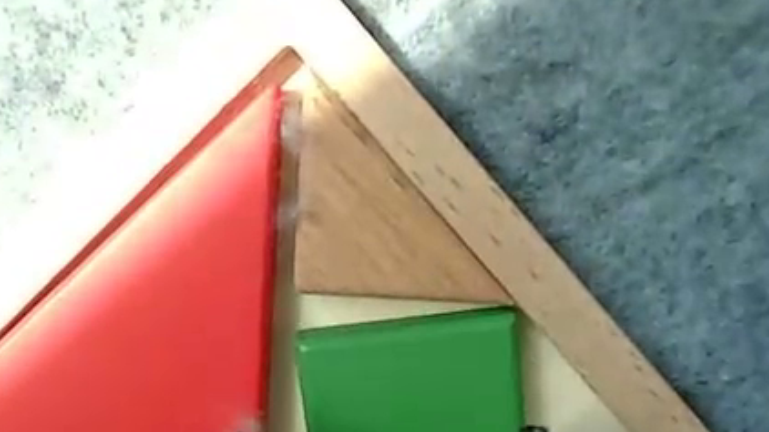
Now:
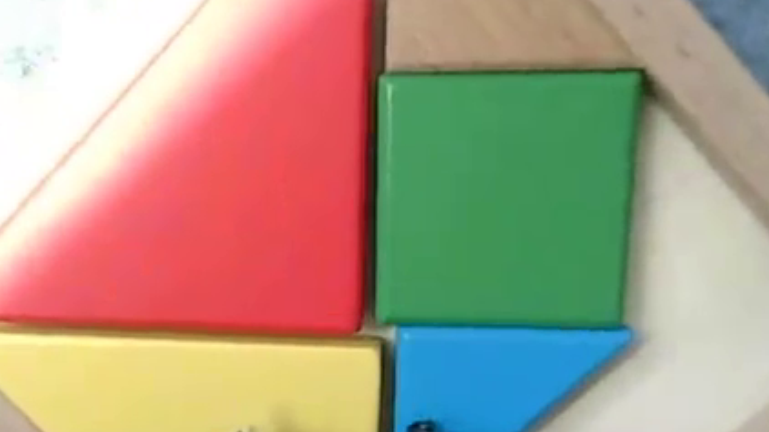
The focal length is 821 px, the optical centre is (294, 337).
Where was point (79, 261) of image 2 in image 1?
[8, 425]
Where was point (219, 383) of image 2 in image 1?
out of view
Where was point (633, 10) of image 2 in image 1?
[487, 238]
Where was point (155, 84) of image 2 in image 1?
[77, 279]
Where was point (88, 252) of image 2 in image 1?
[16, 418]
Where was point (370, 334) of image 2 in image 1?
out of view
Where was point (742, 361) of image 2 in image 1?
out of view
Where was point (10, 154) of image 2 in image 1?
out of view
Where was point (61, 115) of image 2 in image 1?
out of view
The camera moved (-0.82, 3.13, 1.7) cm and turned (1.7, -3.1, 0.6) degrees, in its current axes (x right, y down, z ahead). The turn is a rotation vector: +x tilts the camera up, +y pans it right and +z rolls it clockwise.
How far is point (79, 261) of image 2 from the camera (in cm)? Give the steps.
In image 1: (8, 425)
Lens distortion: small
With the camera's turn undone = (8, 425) rotated by (-1.7, 3.1, -0.6) degrees = (57, 451)
Parallax in y = 451 - 261 = 190 px
Pixels from centre = 451 - 337 = 114 px
Depth = (focal length × move down - pixels from centre × move ahead) / parallax = (821 × 3.13 - 114 × 1.7) / 190 = (2569.73 - 193.8) / 190 = 2375.93 / 190 = 12.5 cm
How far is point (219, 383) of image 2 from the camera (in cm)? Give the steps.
In image 1: out of view, so can't triangulate
Estimated depth ≈ 12.7 cm
